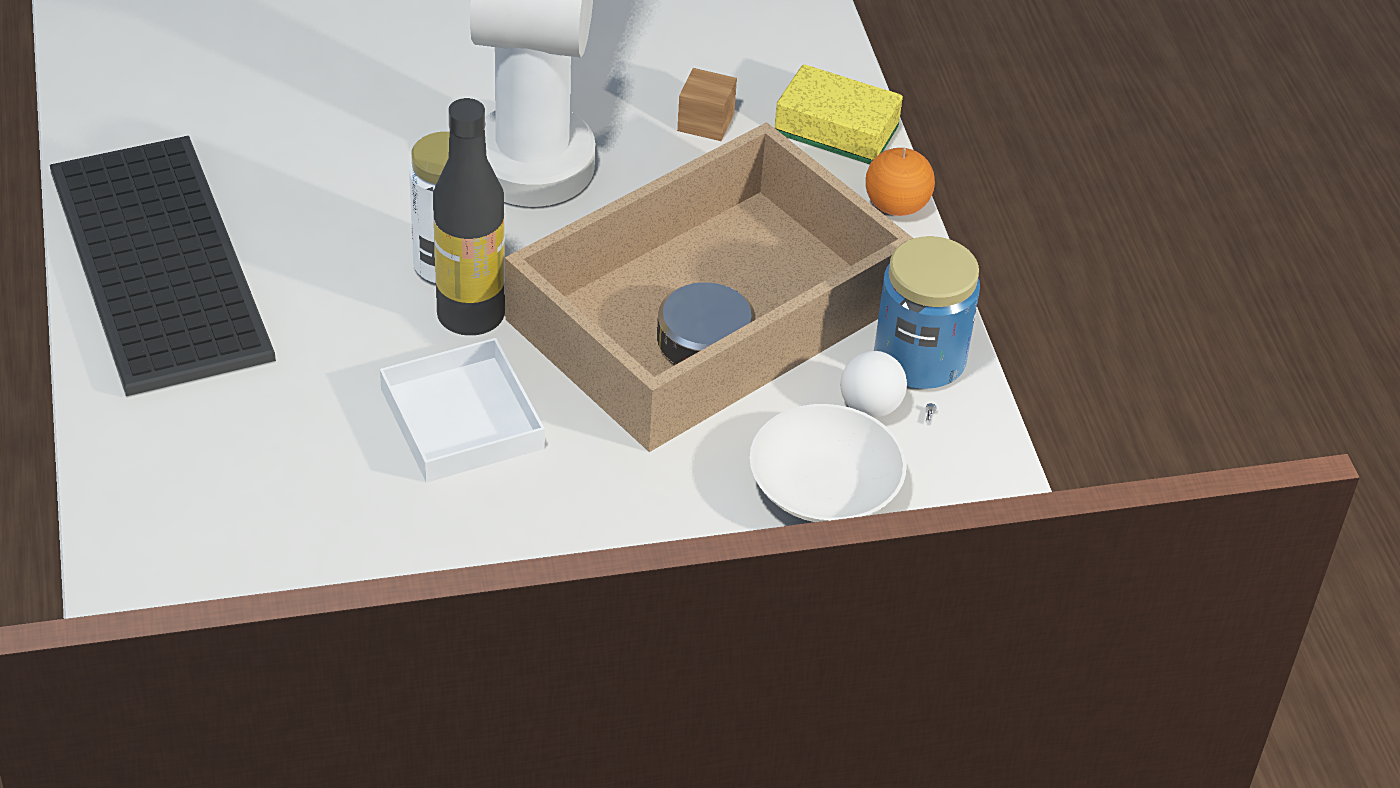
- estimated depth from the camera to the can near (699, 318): 7 ft.
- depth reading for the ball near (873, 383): 7 ft.
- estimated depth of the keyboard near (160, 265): 7 ft.
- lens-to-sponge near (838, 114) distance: 8 ft.
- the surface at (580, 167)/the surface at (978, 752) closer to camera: The surface at (978, 752).
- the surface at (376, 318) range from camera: 7 ft.
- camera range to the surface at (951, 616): 5 ft.
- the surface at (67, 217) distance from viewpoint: 8 ft.
